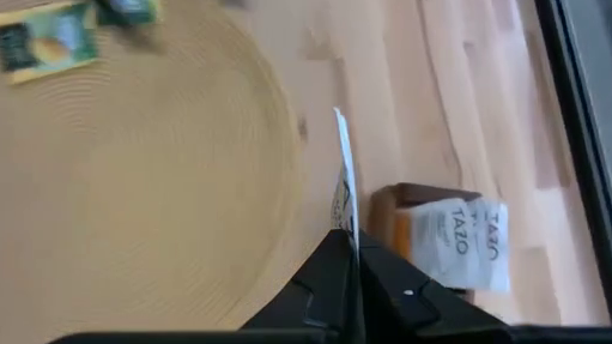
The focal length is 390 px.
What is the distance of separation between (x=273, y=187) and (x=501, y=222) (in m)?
0.187

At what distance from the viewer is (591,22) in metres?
1.382

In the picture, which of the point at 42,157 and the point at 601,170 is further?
the point at 601,170

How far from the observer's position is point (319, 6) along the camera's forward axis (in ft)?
1.290

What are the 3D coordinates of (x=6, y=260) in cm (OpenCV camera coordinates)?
(-23.6, 7.0, 30.9)

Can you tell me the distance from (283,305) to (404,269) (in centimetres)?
2.8

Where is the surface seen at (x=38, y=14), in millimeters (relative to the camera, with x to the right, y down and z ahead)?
(-236, -138, 354)

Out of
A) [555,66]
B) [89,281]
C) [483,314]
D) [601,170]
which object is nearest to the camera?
[483,314]

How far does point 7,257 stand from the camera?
31.0 cm

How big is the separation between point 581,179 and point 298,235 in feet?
0.966

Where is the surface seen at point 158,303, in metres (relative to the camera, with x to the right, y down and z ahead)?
(-0.120, 0.107, 0.316)

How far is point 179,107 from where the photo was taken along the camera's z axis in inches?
13.89

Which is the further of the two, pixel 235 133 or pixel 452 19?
pixel 452 19

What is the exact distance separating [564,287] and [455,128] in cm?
18.6

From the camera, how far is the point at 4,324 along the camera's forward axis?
300mm

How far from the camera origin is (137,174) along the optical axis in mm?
336

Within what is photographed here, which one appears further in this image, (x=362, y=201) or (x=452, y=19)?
(x=452, y=19)

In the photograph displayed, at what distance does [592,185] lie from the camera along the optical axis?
14.83 inches

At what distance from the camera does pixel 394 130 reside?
376mm

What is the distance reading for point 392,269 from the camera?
3.16 inches

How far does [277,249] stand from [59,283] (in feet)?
0.572

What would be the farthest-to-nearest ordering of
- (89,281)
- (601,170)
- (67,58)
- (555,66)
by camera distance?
(555,66)
(601,170)
(67,58)
(89,281)

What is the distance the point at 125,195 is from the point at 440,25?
1.138 ft
